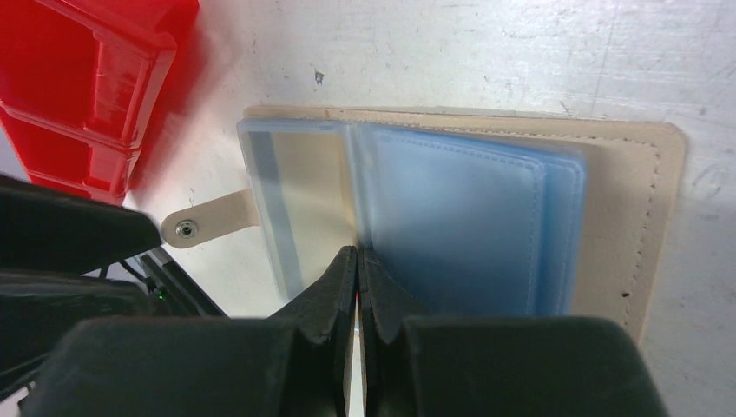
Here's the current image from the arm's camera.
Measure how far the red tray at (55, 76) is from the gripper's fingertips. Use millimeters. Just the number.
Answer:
215
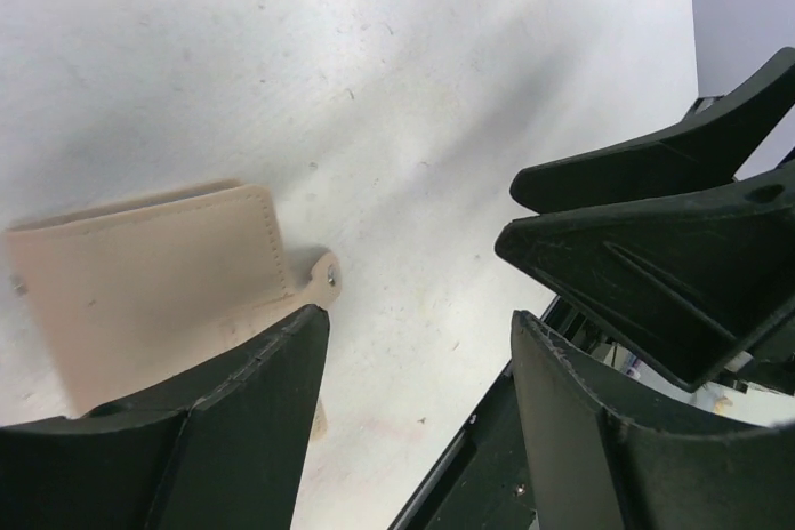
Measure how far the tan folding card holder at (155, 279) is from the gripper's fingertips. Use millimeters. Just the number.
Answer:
86
